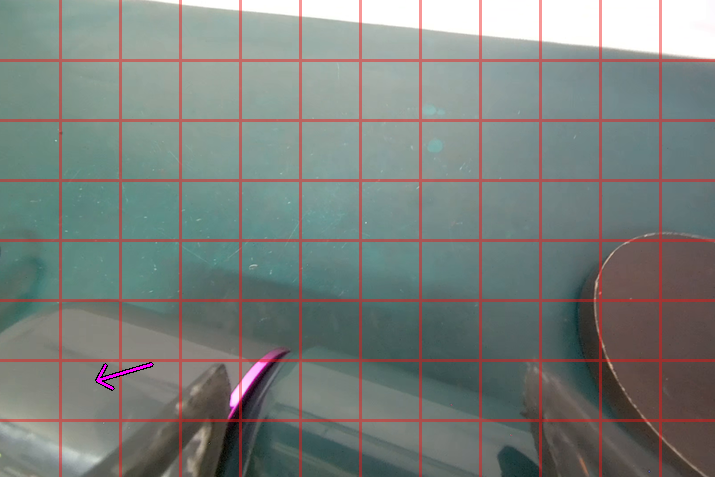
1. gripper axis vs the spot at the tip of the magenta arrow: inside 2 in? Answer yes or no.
No
